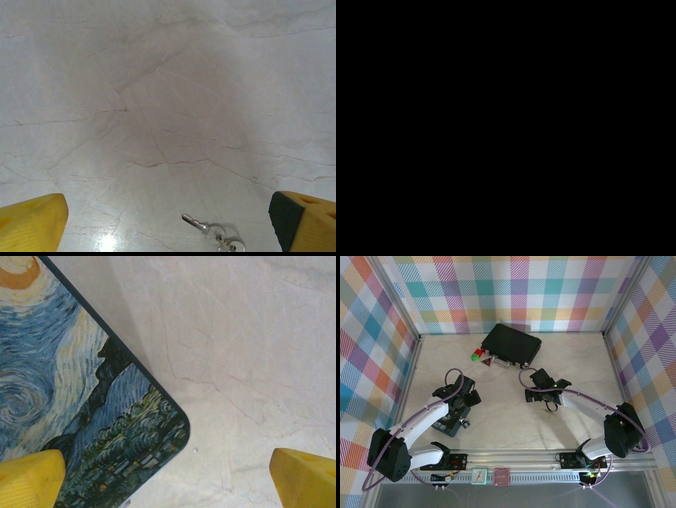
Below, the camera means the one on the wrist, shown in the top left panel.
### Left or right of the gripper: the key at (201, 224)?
Right.

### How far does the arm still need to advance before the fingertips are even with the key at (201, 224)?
2.1 in.

